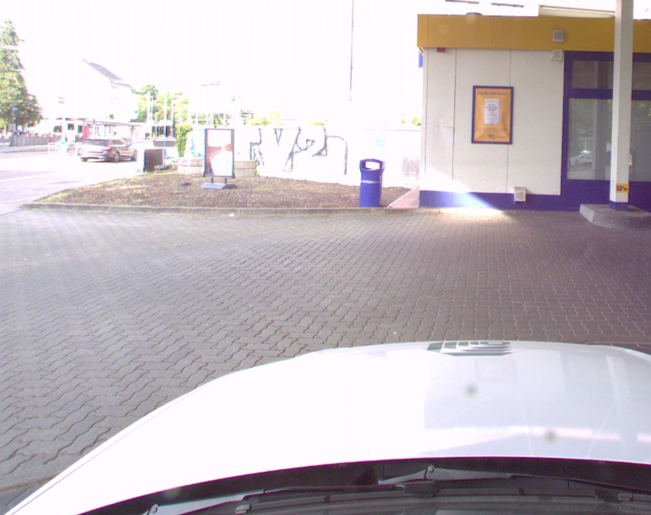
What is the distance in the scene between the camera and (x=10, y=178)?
2272 cm

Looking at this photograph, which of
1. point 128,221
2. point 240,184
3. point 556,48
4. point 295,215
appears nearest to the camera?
point 556,48

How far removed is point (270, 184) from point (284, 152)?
287 cm

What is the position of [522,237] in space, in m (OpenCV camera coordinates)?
(2.79, -0.21, 6.94)

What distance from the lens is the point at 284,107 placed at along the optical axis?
130 ft

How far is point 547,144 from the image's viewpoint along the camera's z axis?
8.39 m

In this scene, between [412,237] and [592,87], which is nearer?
[412,237]

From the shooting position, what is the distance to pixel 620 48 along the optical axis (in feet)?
22.6

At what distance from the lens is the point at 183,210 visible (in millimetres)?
10959

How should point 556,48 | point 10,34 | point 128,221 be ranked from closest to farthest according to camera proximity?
point 556,48 → point 128,221 → point 10,34

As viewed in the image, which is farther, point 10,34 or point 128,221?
point 10,34

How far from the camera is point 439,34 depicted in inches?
333

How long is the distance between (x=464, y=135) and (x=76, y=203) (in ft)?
28.6

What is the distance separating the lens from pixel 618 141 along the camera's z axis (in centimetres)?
721

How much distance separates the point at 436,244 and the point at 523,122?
3371mm

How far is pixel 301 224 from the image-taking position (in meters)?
9.06

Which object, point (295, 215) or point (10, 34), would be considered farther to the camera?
point (10, 34)

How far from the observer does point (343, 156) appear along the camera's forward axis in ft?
52.5

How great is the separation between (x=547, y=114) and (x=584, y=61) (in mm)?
1184

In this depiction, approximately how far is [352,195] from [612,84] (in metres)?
6.40

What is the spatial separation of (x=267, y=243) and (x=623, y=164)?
18.5 feet

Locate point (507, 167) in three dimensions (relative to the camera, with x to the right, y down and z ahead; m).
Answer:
(3.27, -1.52, 8.70)

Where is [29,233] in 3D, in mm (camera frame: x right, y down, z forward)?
(-4640, -510, 10010)
